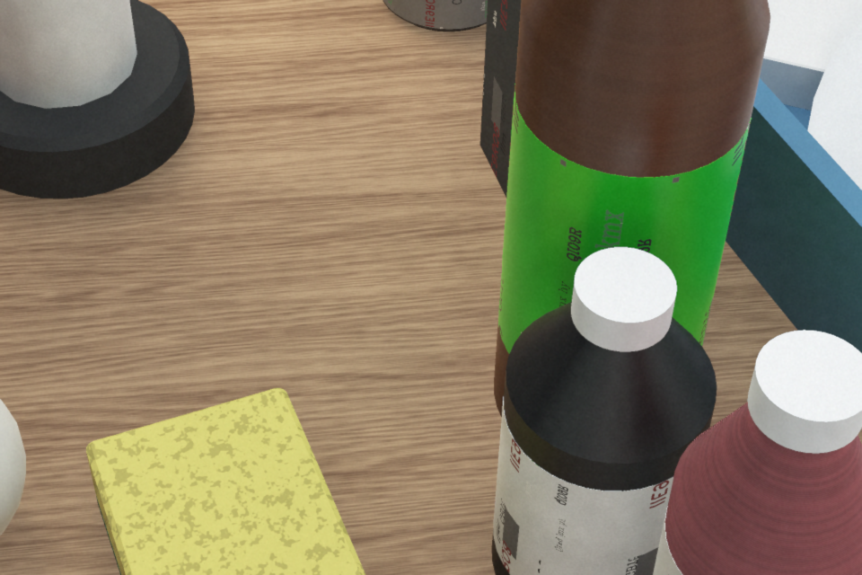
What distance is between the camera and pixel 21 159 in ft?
2.276

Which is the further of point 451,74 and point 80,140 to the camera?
point 451,74

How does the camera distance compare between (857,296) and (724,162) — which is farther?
(857,296)

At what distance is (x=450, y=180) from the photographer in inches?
28.62

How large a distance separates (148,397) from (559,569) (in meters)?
0.184

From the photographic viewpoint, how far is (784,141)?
63.7 centimetres

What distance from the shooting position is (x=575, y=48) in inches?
19.29

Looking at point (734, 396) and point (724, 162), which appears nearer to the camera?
point (724, 162)

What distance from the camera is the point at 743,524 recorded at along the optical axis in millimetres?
443

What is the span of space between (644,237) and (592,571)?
0.110 metres

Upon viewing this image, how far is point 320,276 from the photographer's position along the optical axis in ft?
2.255

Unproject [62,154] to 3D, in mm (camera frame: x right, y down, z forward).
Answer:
(-152, -55, 691)

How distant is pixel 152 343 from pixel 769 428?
0.306 m

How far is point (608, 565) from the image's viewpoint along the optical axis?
0.543 meters

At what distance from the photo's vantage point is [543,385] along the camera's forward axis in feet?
1.669

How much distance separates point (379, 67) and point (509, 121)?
0.357ft

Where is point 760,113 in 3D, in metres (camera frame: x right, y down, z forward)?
(0.127, -0.067, 0.647)
